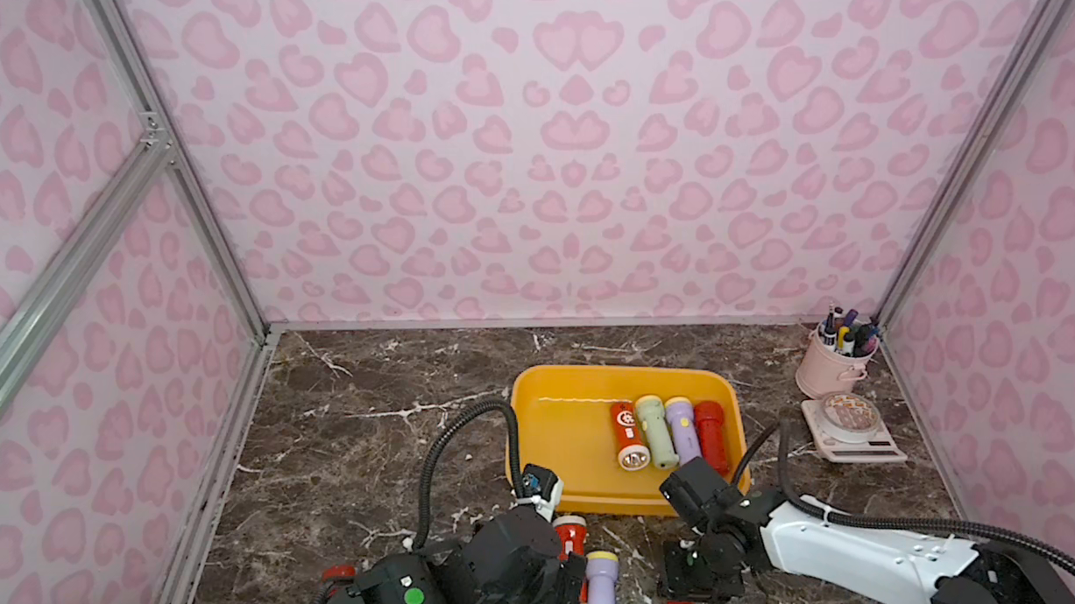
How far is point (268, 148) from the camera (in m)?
0.992
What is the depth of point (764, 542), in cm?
63.2
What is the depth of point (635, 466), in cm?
100.6
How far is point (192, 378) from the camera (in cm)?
107.3
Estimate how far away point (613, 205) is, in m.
1.085
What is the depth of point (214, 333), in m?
1.140
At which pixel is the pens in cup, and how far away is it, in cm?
(842, 332), 102.1 cm
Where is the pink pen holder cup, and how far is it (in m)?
(825, 373), 1.053 m
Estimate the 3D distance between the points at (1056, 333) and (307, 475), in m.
1.085
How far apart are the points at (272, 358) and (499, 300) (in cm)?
43.0
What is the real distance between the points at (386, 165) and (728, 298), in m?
0.663
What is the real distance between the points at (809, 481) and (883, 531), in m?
0.483
